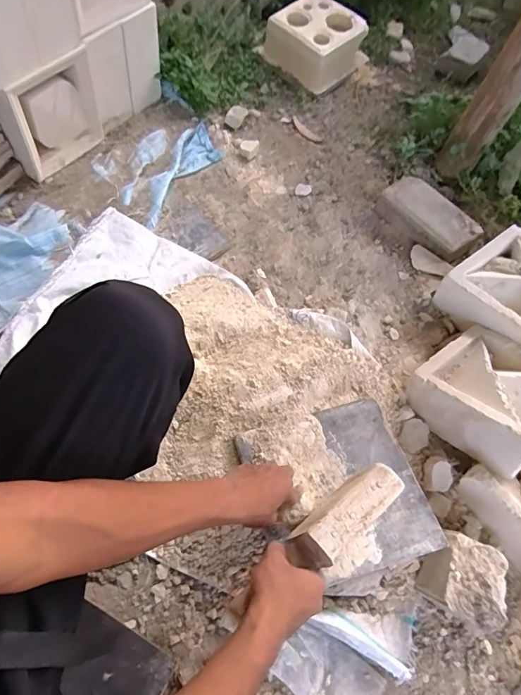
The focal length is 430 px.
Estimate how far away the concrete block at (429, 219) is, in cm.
94.6
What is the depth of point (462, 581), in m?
0.578
